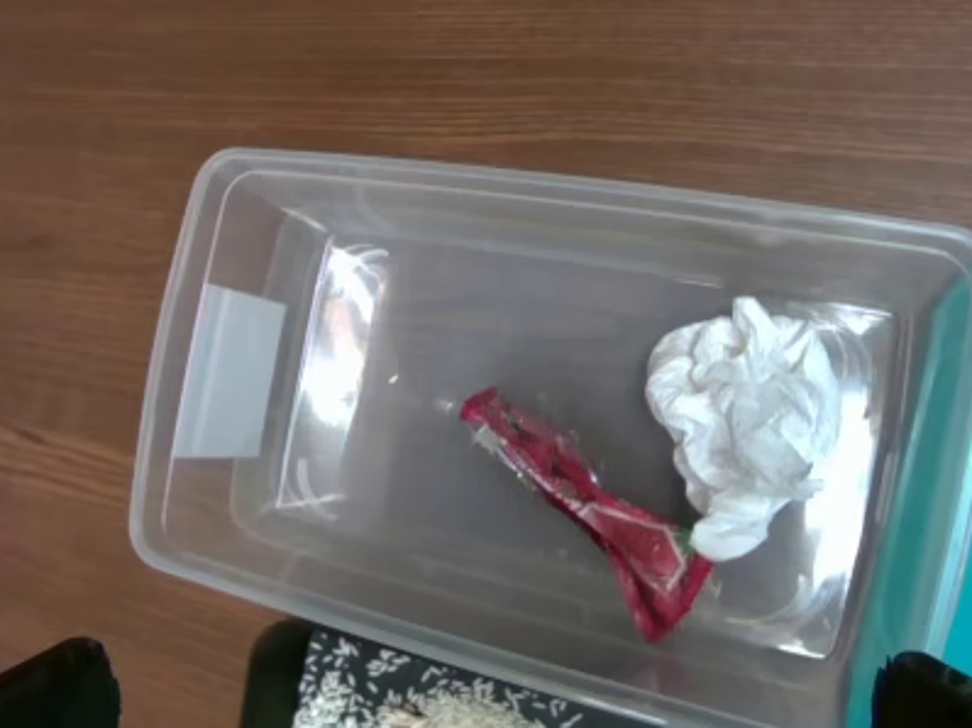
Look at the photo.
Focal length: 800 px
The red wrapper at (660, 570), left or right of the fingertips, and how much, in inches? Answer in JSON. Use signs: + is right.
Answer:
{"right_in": 2.8}
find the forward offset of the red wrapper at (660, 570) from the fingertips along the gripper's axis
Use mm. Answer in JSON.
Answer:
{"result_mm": 214}
